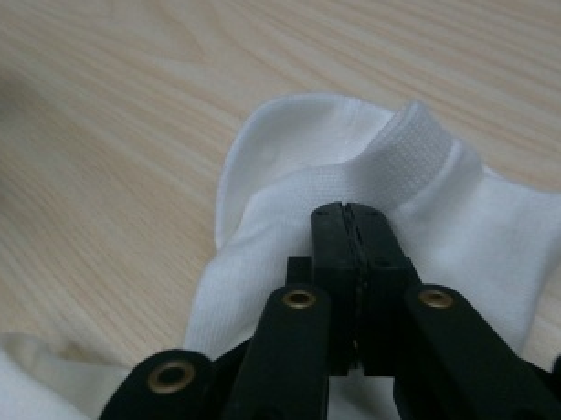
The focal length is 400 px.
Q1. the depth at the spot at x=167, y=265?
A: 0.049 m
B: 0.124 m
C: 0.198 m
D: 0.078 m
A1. B

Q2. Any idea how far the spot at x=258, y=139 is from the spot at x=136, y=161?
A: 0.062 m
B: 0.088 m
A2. A

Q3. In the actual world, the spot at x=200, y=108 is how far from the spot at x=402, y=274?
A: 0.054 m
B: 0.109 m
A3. B

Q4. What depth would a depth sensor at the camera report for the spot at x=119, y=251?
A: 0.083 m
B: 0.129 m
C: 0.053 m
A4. B

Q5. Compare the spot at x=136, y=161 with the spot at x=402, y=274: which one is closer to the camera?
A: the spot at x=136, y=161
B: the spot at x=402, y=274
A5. B

